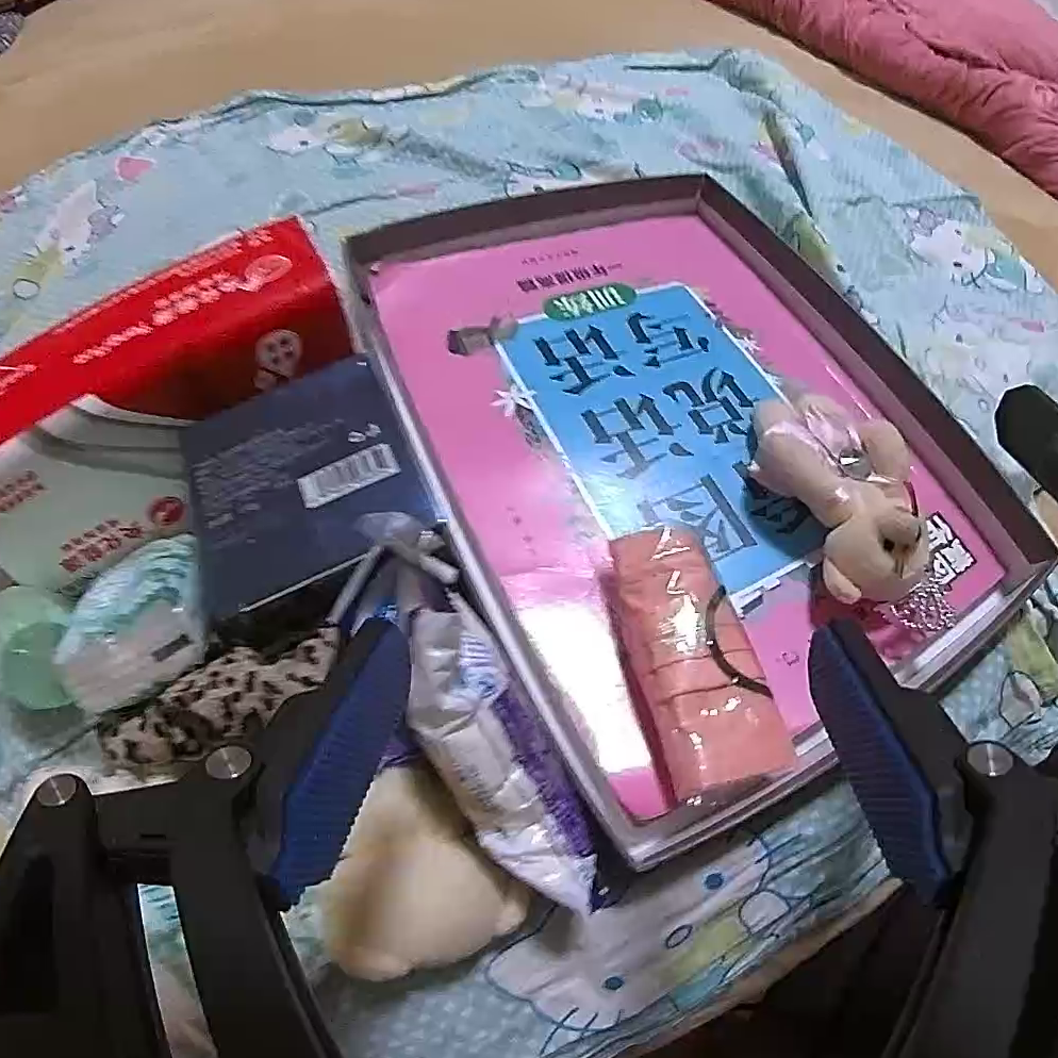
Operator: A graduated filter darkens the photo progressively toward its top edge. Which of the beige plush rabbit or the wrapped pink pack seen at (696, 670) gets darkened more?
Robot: the beige plush rabbit
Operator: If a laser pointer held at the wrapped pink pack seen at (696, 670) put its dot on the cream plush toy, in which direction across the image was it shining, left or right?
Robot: left
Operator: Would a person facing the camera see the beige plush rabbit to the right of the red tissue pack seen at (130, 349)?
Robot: no
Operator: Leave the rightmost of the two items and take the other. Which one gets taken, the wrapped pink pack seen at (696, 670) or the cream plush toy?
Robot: the cream plush toy
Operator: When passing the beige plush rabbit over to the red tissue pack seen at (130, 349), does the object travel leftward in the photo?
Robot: yes
